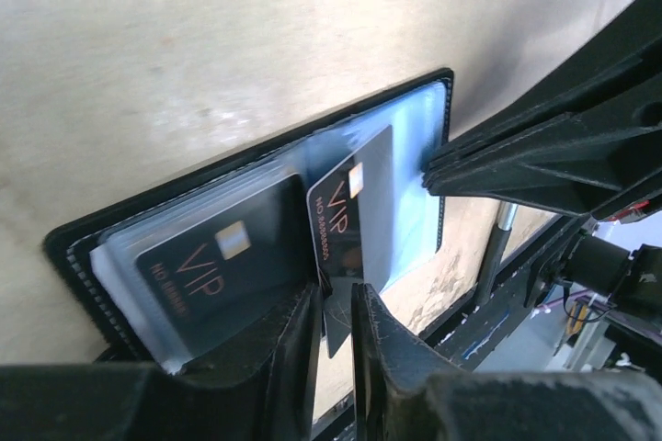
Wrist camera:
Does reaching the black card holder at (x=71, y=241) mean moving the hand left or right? The black card holder at (x=71, y=241)? left.
